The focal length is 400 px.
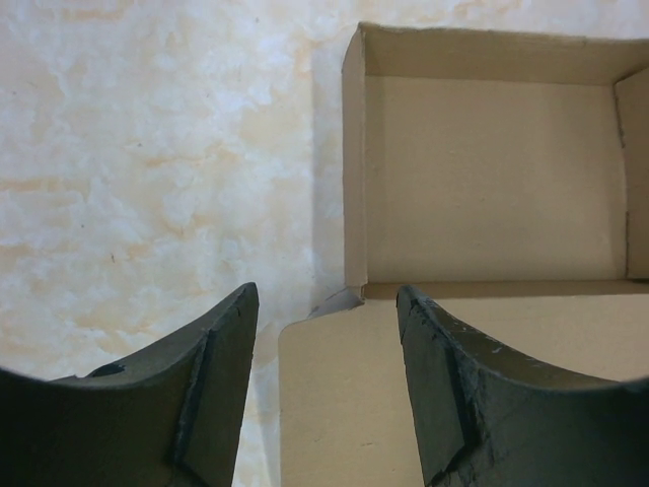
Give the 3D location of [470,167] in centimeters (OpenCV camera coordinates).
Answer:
(12.1, -6.6, 34.0)

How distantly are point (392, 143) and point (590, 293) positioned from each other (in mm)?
190

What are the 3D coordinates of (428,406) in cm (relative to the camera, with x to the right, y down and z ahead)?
(2.7, 4.4, 10.6)

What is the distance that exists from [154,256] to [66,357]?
0.099 meters

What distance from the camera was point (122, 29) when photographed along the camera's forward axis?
321mm

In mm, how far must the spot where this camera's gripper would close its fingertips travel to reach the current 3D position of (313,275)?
171

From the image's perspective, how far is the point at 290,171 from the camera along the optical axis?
32.5cm

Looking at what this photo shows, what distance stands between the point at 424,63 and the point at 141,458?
334 mm

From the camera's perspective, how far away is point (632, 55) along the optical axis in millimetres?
314

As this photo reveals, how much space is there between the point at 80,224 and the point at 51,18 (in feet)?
0.558

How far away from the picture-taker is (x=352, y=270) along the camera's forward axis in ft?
0.972

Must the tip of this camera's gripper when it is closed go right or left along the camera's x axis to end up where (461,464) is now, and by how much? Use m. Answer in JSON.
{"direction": "right", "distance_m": 0.026}

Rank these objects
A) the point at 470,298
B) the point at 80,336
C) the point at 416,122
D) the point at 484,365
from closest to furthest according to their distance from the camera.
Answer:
the point at 484,365 < the point at 470,298 < the point at 80,336 < the point at 416,122

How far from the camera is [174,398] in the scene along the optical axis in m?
0.071

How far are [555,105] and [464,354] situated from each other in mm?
354

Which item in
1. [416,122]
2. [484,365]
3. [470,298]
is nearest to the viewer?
[484,365]

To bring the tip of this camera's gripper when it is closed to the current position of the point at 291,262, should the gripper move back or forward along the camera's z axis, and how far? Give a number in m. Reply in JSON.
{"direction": "forward", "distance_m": 0.169}

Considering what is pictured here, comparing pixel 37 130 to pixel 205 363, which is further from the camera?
pixel 37 130

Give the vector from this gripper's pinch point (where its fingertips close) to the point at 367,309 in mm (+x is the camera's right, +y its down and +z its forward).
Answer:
(24, 24, 113)

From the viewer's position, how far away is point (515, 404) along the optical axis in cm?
5.7

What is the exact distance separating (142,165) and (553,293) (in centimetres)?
32.8

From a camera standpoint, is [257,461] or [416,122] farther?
[416,122]

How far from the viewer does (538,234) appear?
0.341m

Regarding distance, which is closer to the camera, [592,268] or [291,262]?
[291,262]

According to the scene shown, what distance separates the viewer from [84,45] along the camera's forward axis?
0.317 metres

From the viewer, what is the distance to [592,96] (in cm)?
35.8

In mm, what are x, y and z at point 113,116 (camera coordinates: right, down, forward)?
(-174, -103, 315)
